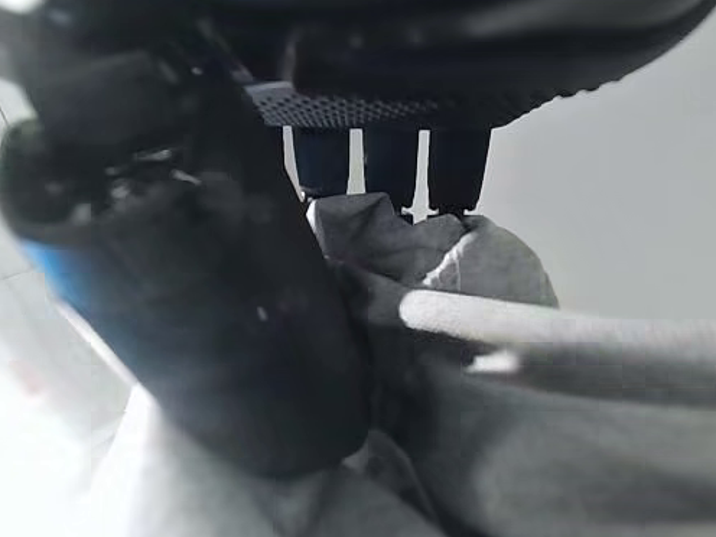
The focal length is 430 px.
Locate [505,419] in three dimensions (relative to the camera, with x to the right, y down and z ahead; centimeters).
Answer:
(2.1, 2.1, 6.1)

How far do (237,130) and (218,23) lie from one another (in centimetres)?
1.2

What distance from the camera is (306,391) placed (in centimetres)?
6.5

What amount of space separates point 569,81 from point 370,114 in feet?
0.110

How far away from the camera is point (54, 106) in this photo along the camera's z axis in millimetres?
49

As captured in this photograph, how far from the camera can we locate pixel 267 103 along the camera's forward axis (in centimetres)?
7.3

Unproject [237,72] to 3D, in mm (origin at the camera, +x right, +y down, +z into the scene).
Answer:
(-15, -25, 56)

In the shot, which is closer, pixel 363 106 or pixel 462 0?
pixel 462 0

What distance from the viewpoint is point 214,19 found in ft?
0.162

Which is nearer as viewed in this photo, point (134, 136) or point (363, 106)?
point (134, 136)

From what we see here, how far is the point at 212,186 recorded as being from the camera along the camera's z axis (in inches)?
2.08

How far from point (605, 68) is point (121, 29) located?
0.200 ft

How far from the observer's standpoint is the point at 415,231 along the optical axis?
0.104 metres

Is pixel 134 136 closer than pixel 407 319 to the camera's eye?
Yes

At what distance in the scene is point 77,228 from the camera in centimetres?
4.9

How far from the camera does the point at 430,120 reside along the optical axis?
3.22 inches

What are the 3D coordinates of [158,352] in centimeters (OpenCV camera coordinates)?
(-2.7, 1.1, 5.9)

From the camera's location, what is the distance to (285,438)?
66mm

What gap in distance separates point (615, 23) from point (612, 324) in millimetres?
39

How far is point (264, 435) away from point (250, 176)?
0.124 ft

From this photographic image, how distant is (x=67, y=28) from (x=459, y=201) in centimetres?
10.6
